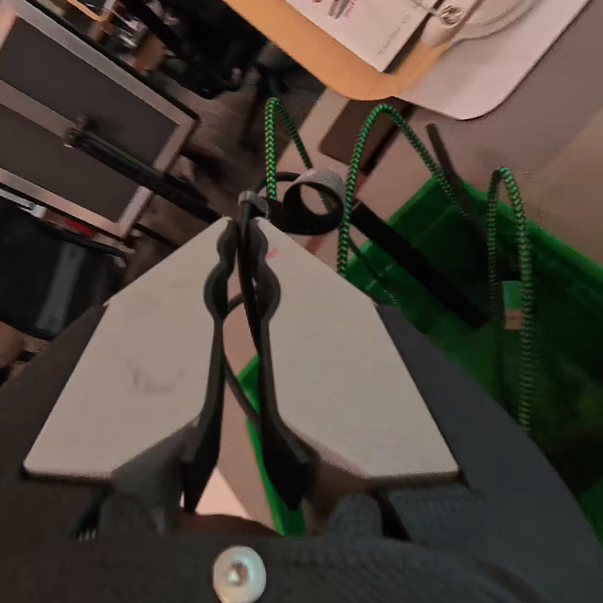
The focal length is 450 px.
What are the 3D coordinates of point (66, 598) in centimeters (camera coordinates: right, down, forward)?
(-2.5, 3.1, 4.8)

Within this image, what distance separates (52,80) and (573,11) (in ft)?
1.968

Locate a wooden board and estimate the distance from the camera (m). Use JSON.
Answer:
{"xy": [349, 67], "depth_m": 0.314}

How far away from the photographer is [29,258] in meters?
1.604

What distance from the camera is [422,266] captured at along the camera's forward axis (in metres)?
0.246

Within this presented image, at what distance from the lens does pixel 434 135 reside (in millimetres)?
395

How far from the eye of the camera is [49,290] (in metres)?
1.658

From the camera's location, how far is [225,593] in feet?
0.172

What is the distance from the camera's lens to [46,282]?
1.654 meters

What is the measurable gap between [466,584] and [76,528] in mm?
47

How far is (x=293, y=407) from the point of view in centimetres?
7.6

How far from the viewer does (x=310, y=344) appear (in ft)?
0.287

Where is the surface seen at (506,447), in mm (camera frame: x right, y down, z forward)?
(30, 21, 75)

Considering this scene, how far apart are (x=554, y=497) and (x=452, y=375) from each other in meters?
0.023

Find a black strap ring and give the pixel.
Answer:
(308, 206)
